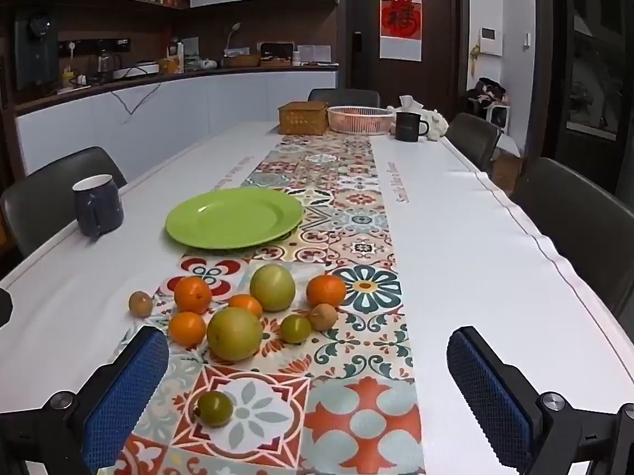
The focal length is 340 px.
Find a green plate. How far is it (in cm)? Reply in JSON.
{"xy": [243, 217], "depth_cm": 54.2}
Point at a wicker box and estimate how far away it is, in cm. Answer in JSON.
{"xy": [298, 118], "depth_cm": 113.4}
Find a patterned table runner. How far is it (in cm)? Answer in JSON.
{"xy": [317, 460], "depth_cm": 20.0}
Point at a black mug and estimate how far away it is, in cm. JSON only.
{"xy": [97, 195], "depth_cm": 47.3}
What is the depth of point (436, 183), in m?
0.721
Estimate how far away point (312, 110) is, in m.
1.118
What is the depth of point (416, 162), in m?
0.858
